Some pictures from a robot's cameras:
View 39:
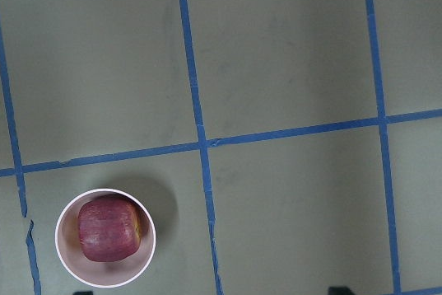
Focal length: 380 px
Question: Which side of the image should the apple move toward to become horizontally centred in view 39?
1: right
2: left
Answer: 1: right

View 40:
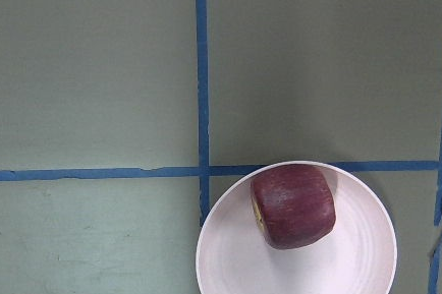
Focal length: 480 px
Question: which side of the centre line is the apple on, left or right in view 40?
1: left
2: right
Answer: 2: right

